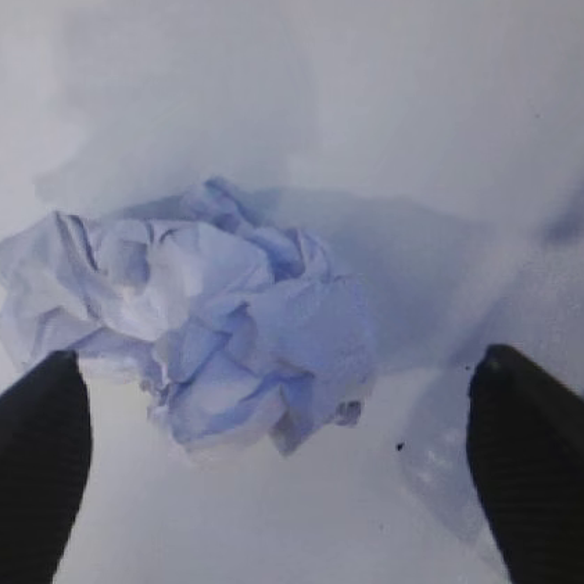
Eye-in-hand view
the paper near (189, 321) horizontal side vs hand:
left
